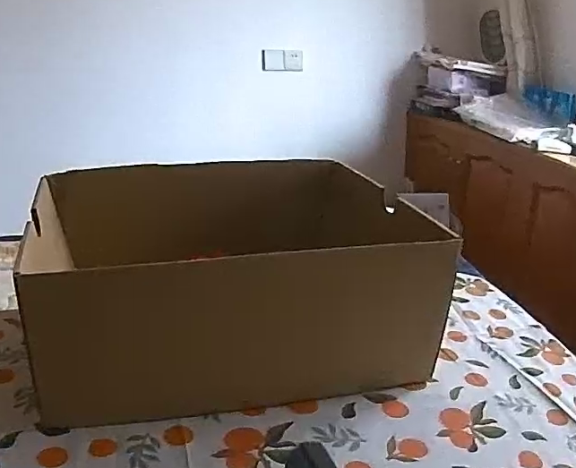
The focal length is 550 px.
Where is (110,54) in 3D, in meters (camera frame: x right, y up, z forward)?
(-0.632, 0.698, 1.933)

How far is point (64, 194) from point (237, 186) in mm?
173

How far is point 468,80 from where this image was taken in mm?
2135

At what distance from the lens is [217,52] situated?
2.065 metres

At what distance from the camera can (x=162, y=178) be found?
532 millimetres

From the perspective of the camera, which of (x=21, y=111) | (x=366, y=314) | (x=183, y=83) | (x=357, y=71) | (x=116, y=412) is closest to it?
(x=116, y=412)

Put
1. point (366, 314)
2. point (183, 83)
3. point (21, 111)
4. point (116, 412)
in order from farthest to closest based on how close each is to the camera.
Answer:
point (183, 83), point (21, 111), point (366, 314), point (116, 412)

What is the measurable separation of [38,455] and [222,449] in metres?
0.122

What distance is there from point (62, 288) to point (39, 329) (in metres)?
0.032

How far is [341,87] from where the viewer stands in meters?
2.276

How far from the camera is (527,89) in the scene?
2034 millimetres

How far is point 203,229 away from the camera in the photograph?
0.563 metres

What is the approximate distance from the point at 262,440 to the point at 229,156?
76.26 inches

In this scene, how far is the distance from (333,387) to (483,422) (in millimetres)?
123

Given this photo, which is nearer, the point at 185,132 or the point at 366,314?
the point at 366,314

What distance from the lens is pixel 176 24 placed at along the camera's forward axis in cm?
198.1

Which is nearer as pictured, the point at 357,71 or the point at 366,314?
the point at 366,314

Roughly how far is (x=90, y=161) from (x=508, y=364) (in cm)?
188.9

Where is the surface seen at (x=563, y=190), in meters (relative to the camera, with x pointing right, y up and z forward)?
(0.882, 0.161, 1.582)

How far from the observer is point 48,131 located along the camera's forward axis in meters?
1.948

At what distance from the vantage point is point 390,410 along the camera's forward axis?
15.55 inches

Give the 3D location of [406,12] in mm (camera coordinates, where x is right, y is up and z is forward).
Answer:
(561, 964, 2256)

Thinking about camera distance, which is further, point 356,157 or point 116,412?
point 356,157
